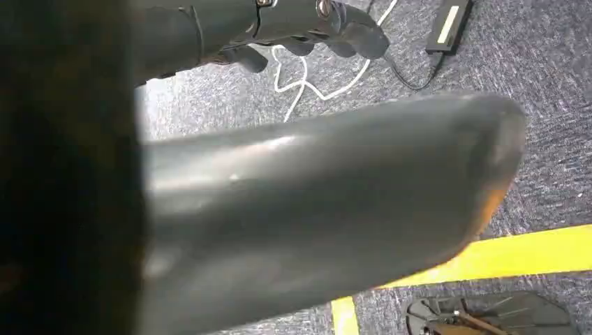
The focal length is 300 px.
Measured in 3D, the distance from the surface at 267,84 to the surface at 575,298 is 0.862m.
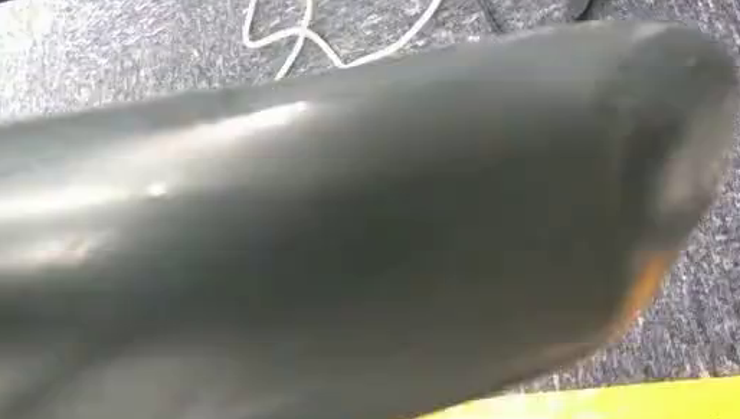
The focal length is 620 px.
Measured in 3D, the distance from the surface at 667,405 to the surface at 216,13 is 0.801m.
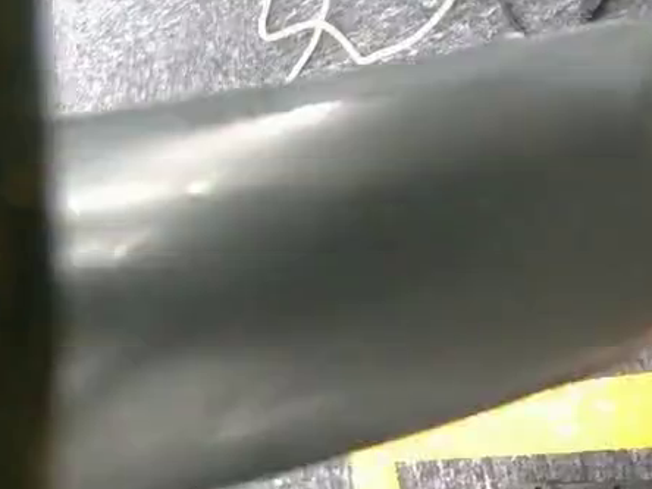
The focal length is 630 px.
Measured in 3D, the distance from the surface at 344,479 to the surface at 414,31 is 0.525m.
